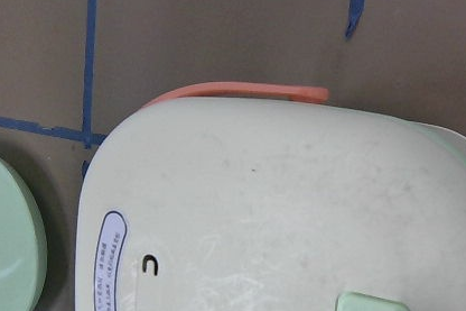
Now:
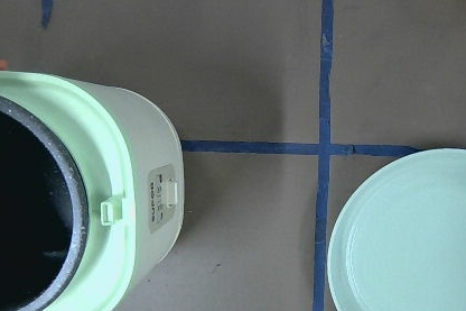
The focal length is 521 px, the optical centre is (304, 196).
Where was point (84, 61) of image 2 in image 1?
[390, 85]
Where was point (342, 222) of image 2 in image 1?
out of view
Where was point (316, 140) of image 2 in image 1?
out of view
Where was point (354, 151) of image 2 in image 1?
out of view
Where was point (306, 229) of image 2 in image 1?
out of view
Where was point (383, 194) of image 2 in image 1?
out of view
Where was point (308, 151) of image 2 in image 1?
out of view
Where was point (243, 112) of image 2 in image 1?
out of view
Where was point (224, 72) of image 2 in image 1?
out of view
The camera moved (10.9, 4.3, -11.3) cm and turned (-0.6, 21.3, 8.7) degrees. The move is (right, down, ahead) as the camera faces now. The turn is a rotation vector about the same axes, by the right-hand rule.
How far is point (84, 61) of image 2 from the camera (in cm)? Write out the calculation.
In image 1: (390, 85)
Lens distortion: small
Corrected for the turn = (390, 85) rotated by (0.6, -21.3, -8.7) degrees = (176, 81)
Shift in x = 176 − 84 = 92 px
Pixels from centre = 176 − 304 = -128 px
Depth = (focal length × move right − pixels from centre × move ahead) ÷ shift = (521 × 10.9 − (-128) × (-11.3)) ÷ 92 = (5678.9 − 1446.4) ÷ 92 = 4232.5 ÷ 92 = 46.0 cm
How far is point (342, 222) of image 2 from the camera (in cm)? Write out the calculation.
In image 1: out of view, so can't triangulate
Depth ≈ 45.7 cm
